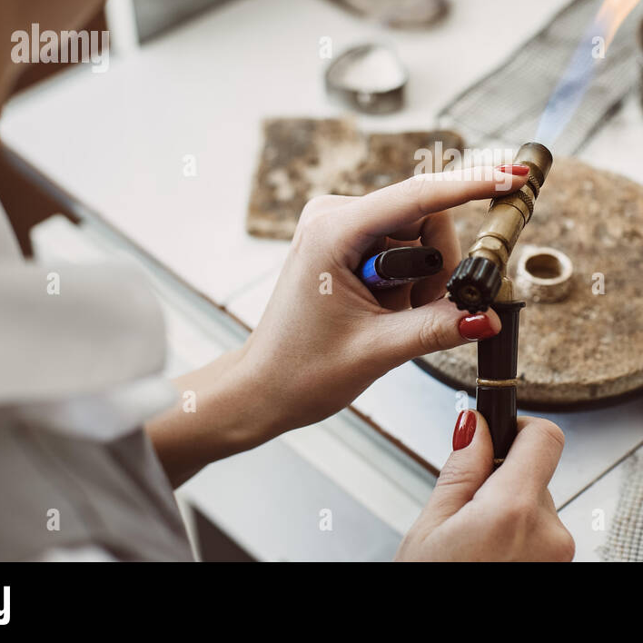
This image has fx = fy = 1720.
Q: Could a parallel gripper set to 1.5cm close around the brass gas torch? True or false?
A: false
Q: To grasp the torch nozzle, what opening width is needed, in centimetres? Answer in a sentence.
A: It measures about 1.7cm.
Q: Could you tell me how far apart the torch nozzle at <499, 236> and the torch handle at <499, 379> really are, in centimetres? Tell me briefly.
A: Around 7.6cm.
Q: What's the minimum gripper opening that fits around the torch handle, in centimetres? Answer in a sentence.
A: It measures about 1.7cm.
